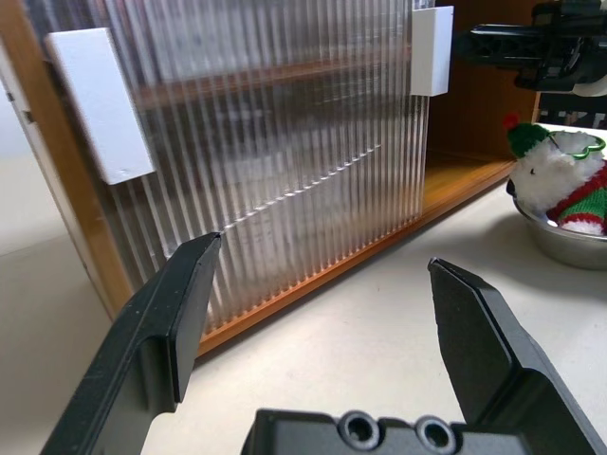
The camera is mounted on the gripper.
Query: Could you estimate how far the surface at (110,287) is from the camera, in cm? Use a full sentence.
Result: The range from the camera to the surface at (110,287) is 18.6 cm.
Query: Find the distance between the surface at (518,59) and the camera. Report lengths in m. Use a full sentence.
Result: Seen from the camera, the surface at (518,59) lies at a depth of 0.265 m.
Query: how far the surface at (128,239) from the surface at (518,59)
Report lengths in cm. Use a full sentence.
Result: The segment joining the surface at (128,239) and the surface at (518,59) has a length of 28.4 cm.
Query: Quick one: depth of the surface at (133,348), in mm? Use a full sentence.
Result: The distance from the camera to the surface at (133,348) is 64 mm.
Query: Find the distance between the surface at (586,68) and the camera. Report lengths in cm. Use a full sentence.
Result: Seen from the camera, the surface at (586,68) lies at a depth of 25.2 cm.
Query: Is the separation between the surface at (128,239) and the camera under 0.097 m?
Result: Nope.
